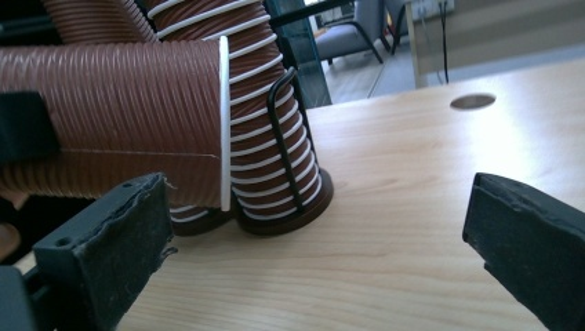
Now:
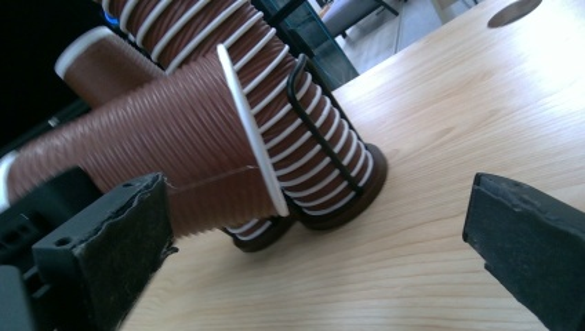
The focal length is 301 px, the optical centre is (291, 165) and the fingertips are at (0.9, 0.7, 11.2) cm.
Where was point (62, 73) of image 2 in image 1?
out of view
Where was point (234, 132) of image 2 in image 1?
[210, 119]
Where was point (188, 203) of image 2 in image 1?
[139, 168]
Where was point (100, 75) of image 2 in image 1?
[83, 6]
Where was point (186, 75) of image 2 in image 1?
[183, 50]
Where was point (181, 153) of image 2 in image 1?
[152, 120]
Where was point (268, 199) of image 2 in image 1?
[217, 190]
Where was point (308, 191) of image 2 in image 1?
[254, 193]
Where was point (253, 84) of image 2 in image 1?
[239, 78]
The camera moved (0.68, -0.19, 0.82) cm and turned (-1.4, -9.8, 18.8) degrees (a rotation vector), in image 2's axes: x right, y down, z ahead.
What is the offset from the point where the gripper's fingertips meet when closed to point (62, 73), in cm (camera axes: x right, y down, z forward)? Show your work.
Match in image 1: out of view, so can't triangulate
Estimated depth ≈ 25.4 cm
Right of the camera ≈ -19.5 cm
Down from the camera ≈ -7.8 cm
From the fingertips = (right, down, depth) − fingertips = (-19.5, -7.8, 25.4) − (0.9, 0.7, 11.2) = (-20.4, -8.5, 14.2) cm
Between the fingers? no
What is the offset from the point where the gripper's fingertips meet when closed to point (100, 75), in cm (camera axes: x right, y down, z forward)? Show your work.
Match in image 1: (83, 6)
Lens distortion: small
Corrected for the turn = (83, 6) rotated by (1.4, 9.8, -18.8) degrees = (114, 75)
Disparity in x = 114 − 100 = 14 px
Pixels from centre = 114 − 291 = -177 px
Depth = (focal length × move right − pixels from centre × move ahead) ÷ disparity = (301 × 0.68 − (-177) × 0.82) ÷ 14 = (204.68 − (-145.14)) ÷ 14 = 349.82 ÷ 14 = 25.0 cm
Right of the camera ≈ -16.1 cm
Down from the camera ≈ -7.6 cm
From the fingertips = (right, down, depth) − fingertips = (-16.1, -7.6, 25.0) − (0.9, 0.7, 11.2) = (-17.0, -8.3, 13.8) cm
Between the fingers? no
